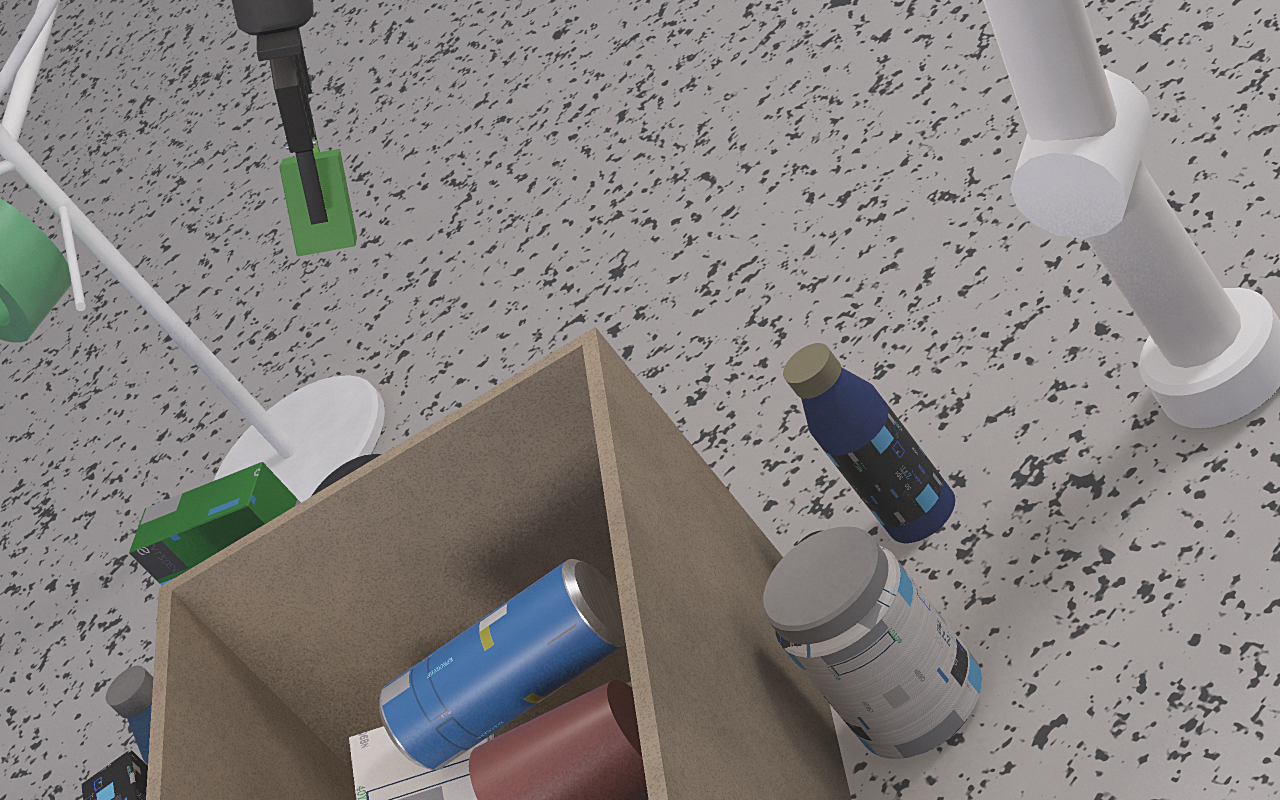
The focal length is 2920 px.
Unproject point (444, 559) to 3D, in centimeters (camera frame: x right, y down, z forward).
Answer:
(-11.2, 9.1, 166.5)

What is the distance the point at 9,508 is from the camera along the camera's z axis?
235.6cm

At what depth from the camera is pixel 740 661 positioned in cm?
150.4

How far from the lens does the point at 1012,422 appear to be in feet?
5.576

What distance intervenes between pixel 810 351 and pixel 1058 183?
19.3 centimetres

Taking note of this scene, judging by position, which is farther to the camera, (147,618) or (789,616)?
(147,618)

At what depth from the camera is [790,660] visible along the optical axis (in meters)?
1.593

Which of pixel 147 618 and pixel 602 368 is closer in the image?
pixel 602 368

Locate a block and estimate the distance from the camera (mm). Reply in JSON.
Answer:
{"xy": [334, 205], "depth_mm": 1729}

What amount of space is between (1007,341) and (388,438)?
52.7cm

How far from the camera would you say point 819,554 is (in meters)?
1.524

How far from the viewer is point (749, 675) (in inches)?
59.26

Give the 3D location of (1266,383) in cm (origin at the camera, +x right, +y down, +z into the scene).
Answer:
(33.9, -0.9, 157.8)

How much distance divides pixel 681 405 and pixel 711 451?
6.5 cm

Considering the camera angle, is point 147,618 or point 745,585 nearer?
point 745,585

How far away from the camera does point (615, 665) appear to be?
172.2 cm

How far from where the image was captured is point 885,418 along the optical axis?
5.361 feet

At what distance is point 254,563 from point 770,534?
315mm

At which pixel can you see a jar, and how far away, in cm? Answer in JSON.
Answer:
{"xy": [871, 642], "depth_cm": 149.4}
